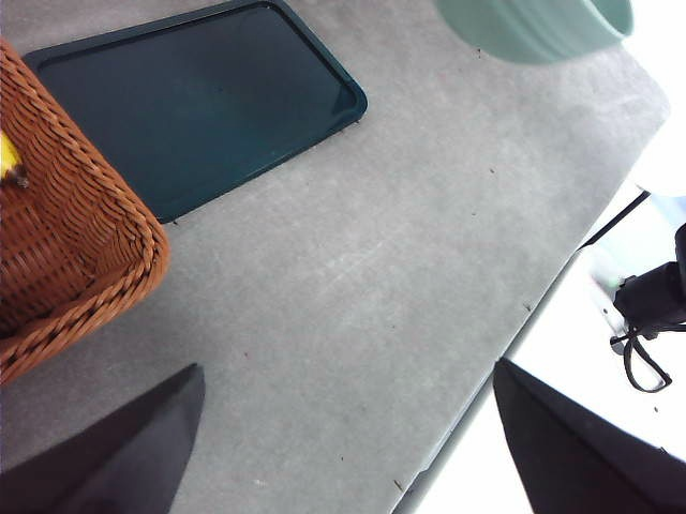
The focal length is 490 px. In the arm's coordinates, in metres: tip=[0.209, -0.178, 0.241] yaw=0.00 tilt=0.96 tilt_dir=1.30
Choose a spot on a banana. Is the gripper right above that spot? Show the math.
Banana: at (13, 171)
Where the gripper would land: (224, 484)
Offset right in the image ≈ -0.151 m
Offset up in the image ≈ 0.154 m
Image right, in the arm's axes = (cos(yaw), sin(yaw)) = (cos(0.00), sin(0.00)) = (1.000, 0.000)
Image up, in the arm's axes = (-sin(yaw), cos(yaw)) = (0.000, 1.000)
Move = offset right × image right + offset up × image up = -0.151 × (1.000, 0.000) + 0.154 × (0.000, 1.000) = (-0.151, 0.154) m
Goal = tip + move = (0.209, -0.178) + (-0.151, 0.154) = (0.058, -0.024) m
Distance to move = √((-0.151)² + 0.154²) = 0.216 m
Lined up (within 0.02 m)? 0.216 ≥ 0.02, so no
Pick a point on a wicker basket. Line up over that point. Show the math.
Wicker basket: at (84, 248)
Where the gripper would land: (224, 484)
Offset right in the image ≈ -0.109 m
Offset up in the image ≈ 0.128 m
Image right, in the arm's axes = (cos(yaw), sin(yaw)) = (cos(0.00), sin(0.00)) = (1.000, 0.000)
Image up, in the arm's axes = (-sin(yaw), cos(yaw)) = (0.000, 1.000)
Move = offset right × image right + offset up × image up = -0.109 × (1.000, 0.000) + 0.128 × (0.000, 1.000) = (-0.109, 0.128) m
Goal = tip + move = (0.209, -0.178) + (-0.109, 0.128) = (0.100, -0.050) m
Distance to move = √((-0.109)² + 0.128²) = 0.168 m
Already lined up (within 0.02 m)? 0.168 ≥ 0.02, so no
